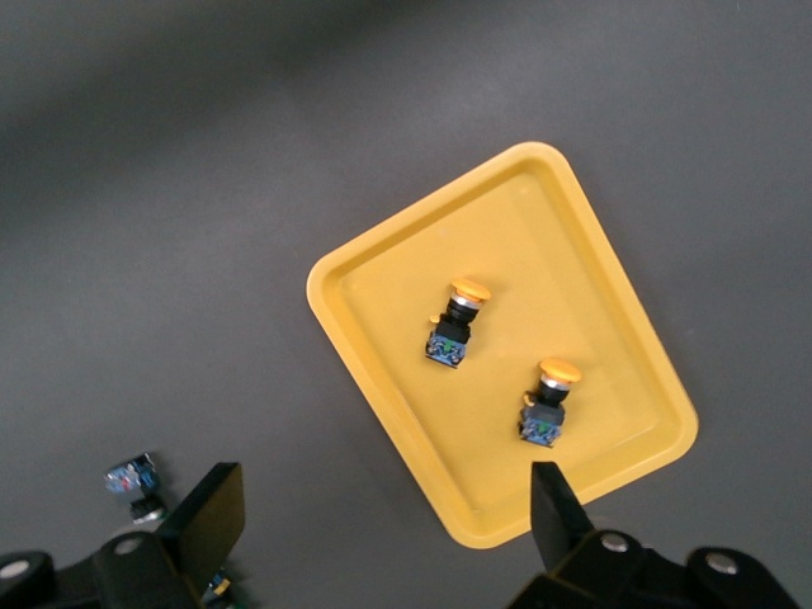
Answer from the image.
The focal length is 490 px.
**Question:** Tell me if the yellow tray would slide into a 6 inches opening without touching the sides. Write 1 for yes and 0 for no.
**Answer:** 0

